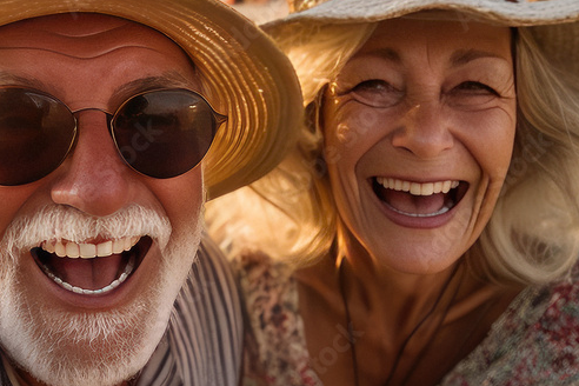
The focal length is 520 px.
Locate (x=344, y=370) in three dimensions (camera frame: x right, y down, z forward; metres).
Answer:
(0.20, 0.70, 2.13)

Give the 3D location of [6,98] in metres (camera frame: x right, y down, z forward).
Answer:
(-0.69, -0.23, 1.16)

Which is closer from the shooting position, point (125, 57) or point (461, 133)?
point (125, 57)

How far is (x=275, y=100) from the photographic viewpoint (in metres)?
1.75

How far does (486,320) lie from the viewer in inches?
81.7

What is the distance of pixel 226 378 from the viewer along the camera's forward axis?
1889mm

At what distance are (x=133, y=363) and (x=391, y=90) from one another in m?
1.17

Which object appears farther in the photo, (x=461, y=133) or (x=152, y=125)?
(x=461, y=133)

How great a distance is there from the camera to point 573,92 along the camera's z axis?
213cm

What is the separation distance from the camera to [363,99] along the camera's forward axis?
5.87ft

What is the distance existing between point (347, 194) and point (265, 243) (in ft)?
1.47

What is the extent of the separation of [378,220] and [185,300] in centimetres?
73

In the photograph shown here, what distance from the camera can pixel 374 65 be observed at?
1745mm

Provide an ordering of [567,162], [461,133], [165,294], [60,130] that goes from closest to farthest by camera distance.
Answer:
[60,130]
[165,294]
[461,133]
[567,162]

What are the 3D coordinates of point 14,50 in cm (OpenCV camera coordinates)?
(-70, -36, 122)

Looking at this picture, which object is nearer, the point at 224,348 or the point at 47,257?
the point at 47,257

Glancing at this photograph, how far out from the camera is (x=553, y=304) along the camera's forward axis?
6.29 feet

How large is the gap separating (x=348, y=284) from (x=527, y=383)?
671 mm

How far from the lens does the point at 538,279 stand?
6.42 ft

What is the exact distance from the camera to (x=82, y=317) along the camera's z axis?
131 centimetres

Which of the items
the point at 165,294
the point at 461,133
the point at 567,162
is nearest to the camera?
the point at 165,294

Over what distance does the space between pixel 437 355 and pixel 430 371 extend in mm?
64

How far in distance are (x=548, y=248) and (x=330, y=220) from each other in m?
0.77
